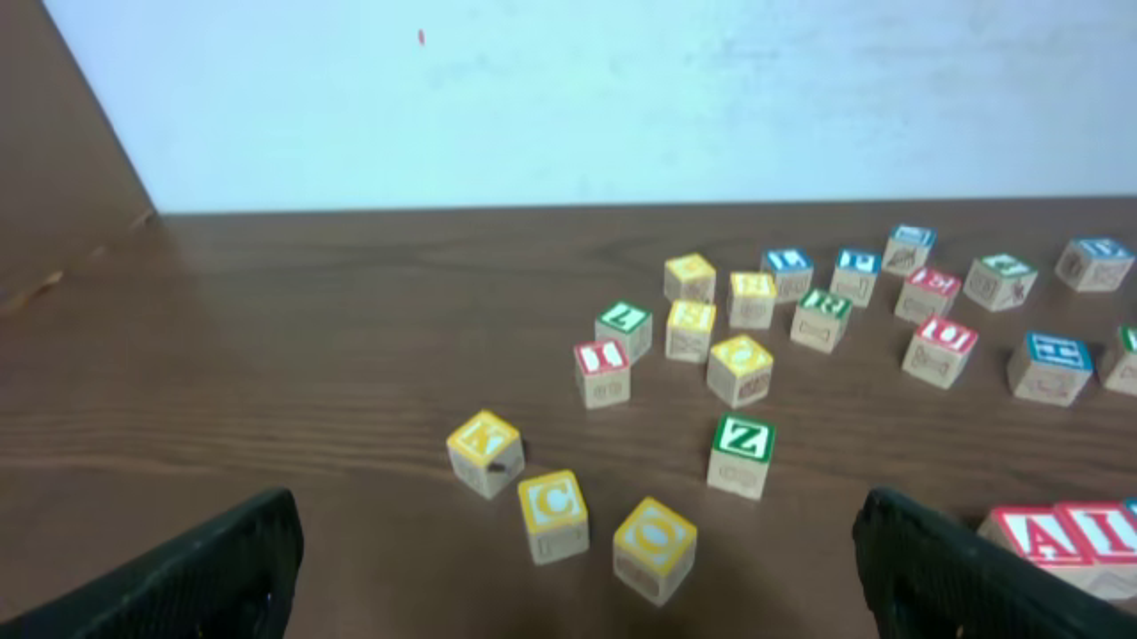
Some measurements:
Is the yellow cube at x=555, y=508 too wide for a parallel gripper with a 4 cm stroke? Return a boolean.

False

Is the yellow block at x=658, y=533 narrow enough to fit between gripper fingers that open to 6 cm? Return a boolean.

True

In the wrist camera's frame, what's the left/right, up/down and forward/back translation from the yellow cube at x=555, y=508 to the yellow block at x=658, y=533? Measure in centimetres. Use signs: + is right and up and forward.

4.8, -0.7, -1.4

